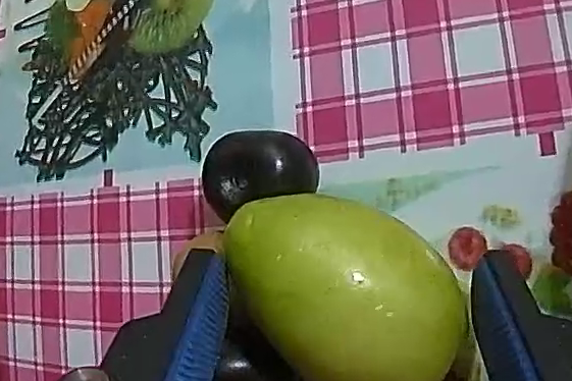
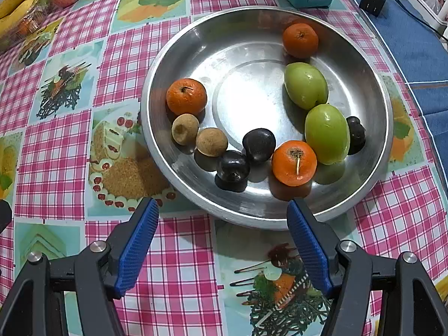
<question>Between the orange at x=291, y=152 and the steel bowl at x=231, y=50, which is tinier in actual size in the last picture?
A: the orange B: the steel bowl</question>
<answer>A</answer>
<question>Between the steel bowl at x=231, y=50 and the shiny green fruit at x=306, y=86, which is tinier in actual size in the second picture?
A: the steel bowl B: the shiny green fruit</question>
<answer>B</answer>
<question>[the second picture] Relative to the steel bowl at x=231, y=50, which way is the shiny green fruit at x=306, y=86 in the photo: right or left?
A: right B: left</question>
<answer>A</answer>
